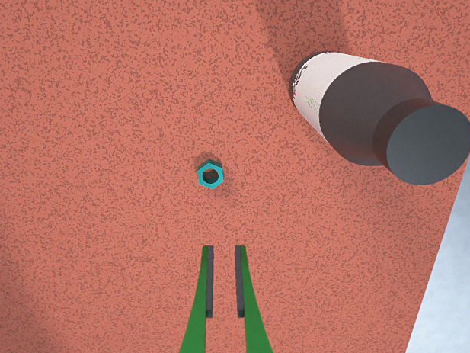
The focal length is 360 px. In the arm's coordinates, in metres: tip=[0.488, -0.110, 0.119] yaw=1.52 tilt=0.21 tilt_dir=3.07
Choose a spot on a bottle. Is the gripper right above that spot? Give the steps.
Bottle: at (381, 116)
Where the gripper would land: (221, 139)
Gap right in the image ~ 0.063 m
Gap up in the image ~ 0.046 m
Image right, in the arm's axes = (cos(yaw), sin(yaw)) = (cos(1.52), sin(1.52)) = (0.051, 0.999)
Image up, in the arm's axes = (-sin(yaw), cos(yaw)) = (-0.999, 0.051)
Move = gap right * image right + gap up * image up = 0.063 * (0.051, 0.999) + 0.046 * (-0.999, 0.051) = (-0.043, 0.065) m
New position = tip + move = (0.488, -0.110) + (-0.043, 0.065) = (0.445, -0.045) m
Distance to move = sqrt((-0.043)**2 + 0.065**2) = 0.078 m
Lined up (within 0.02 m)? 0.078 >= 0.02, so no
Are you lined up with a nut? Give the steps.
Nut: at (210, 181)
Where the gripper would land: (221, 139)
Gap right in the image ~ -0.009 m
Gap up in the image ~ -0.033 m
Image right, in the arm's axes = (cos(yaw), sin(yaw)) = (cos(1.52), sin(1.52)) = (0.051, 0.999)
Image up, in the arm's axes = (-sin(yaw), cos(yaw)) = (-0.999, 0.051)
Move = gap right * image right + gap up * image up = -0.009 * (0.051, 0.999) + (-0.033) * (-0.999, 0.051) = (0.033, -0.011) m
New position = tip + move = (0.488, -0.110) + (0.033, -0.011) = (0.521, -0.121) m
Distance to move = sqrt(0.033**2 + (-0.011)**2) = 0.035 m
Lined up (within 0.02 m)? 0.035 >= 0.02, so no
